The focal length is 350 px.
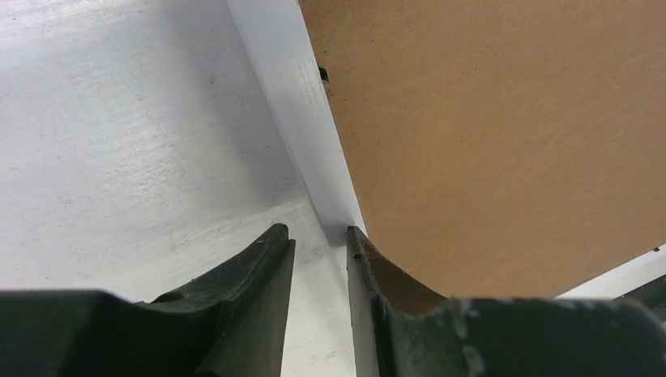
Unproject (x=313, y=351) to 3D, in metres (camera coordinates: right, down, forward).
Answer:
(-0.014, 0.112, 0.240)

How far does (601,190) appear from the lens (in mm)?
204

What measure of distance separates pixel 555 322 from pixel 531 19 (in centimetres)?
14.5

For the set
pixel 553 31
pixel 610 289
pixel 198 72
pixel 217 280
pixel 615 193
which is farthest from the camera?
pixel 610 289

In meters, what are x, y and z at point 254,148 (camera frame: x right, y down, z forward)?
(-0.032, -0.016, 0.143)

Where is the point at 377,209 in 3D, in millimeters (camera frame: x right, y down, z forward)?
(22, 10, 169)

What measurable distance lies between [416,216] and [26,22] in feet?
0.538

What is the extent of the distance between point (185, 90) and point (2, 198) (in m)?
0.076

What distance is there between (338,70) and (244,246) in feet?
0.304

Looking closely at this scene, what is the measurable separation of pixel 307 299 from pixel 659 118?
21.2 cm

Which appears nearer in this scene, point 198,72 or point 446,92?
point 198,72

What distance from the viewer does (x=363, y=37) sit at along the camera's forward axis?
127 millimetres

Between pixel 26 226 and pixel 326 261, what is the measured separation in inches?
5.20

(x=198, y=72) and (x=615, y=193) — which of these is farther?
(x=615, y=193)

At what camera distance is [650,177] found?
0.210 metres

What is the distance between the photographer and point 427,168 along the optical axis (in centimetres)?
16.4

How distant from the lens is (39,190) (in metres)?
0.124

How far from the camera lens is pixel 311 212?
0.171m

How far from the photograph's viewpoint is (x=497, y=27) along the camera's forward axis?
138mm

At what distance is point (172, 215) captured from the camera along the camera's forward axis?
0.148 meters

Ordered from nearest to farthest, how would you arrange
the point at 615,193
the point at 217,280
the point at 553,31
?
the point at 217,280
the point at 553,31
the point at 615,193

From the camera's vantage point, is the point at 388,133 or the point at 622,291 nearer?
the point at 388,133

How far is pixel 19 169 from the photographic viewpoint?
0.118 metres
